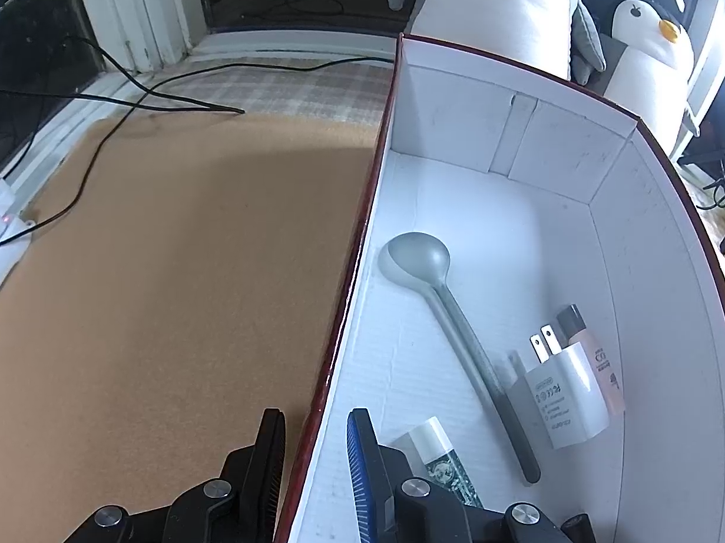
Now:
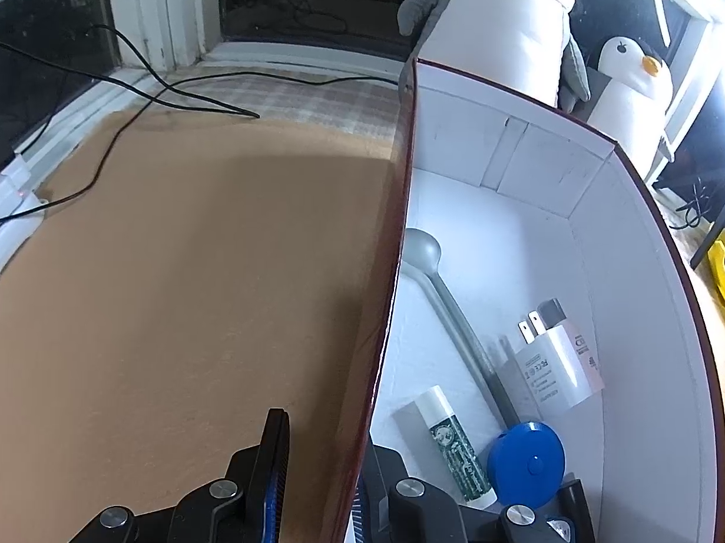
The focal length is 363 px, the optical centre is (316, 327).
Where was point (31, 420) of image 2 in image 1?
[26, 452]
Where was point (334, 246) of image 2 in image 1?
[321, 255]
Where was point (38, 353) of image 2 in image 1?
[29, 384]
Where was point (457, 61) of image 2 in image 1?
[452, 34]
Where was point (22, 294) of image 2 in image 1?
[12, 323]
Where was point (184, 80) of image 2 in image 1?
[170, 79]
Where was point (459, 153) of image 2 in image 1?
[463, 137]
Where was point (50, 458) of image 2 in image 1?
[45, 490]
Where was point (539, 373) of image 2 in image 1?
[550, 399]
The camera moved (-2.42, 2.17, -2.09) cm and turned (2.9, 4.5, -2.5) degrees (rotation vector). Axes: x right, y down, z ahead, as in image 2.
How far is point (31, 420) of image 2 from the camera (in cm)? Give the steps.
In image 1: (26, 452)
Lens distortion: too large to triangulate
Depth by eye ≈ 16.7 cm
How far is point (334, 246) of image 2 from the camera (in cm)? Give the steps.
In image 1: (321, 255)
Lens distortion: small
With the camera's turn undone = (321, 255) rotated by (-2.9, -4.5, 2.5) degrees = (295, 273)
Parallax in x = 295 - 334 = -39 px
Pixels from centre = 295 - 316 = -21 px
Depth = (focal length * move right - pixels from centre * move ahead) / parallax = (363 * (-2.42) - (-21) * (-2.09)) / (-39) = (-878.46 - 43.89) / (-39) = -922.35 / (-39) = 23.7 cm
